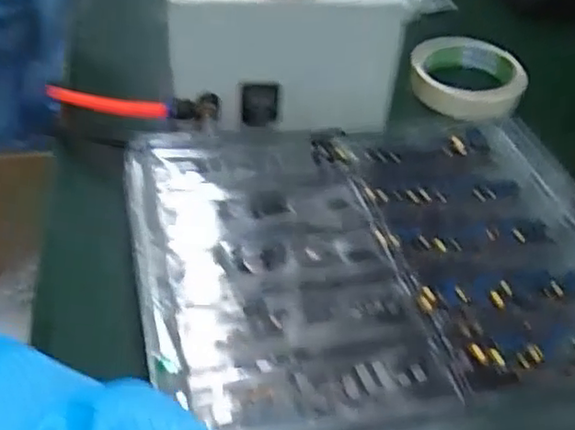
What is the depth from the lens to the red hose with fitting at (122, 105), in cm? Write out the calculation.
Edges: (52, 100), (218, 108)
Actual size across the view ≈ 12.5 cm
Apparent size = √((218 - 52)² + (108 - 100)²) = 166 px
Focal length ≈ 650 px
Distance from the camera = focal length × actual size / apparent size = 650 × 12.5 / 166 = 48.9 cm
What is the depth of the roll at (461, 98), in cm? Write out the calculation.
Edges: (410, 78), (528, 78)
Actual size across the view ≈ 9.8 cm
Apparent size = 528 - 410 = 118 px
Distance from the camera = focal length × actual size / apparent size = 650 × 9.8 / 118 = 54.0 cm
